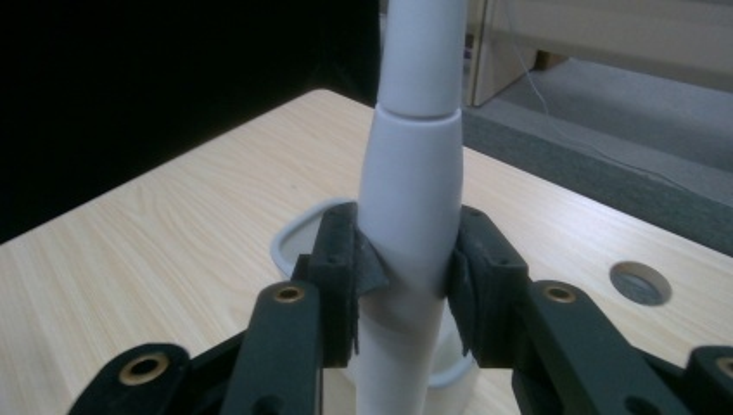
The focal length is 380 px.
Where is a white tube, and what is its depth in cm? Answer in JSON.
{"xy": [414, 161], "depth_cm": 7.7}
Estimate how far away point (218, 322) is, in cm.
34.0
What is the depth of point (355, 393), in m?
0.290
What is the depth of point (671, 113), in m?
1.783
